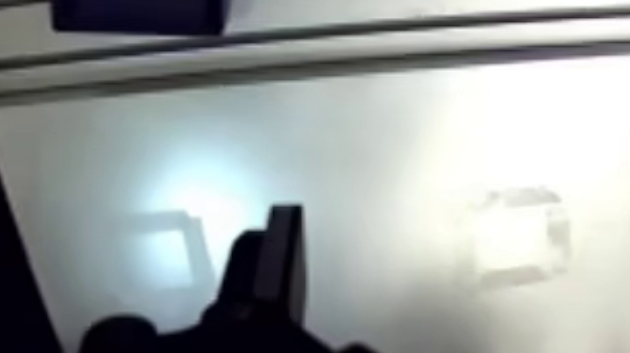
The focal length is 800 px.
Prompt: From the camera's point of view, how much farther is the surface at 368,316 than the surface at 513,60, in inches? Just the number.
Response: 4.8

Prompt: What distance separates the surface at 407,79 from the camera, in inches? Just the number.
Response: 22.4

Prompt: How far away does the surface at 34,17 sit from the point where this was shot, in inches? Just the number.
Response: 22.2

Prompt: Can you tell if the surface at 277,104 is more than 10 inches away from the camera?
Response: Yes

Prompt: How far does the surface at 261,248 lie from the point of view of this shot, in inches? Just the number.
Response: 5.8

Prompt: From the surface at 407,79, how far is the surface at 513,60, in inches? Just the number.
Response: 3.1

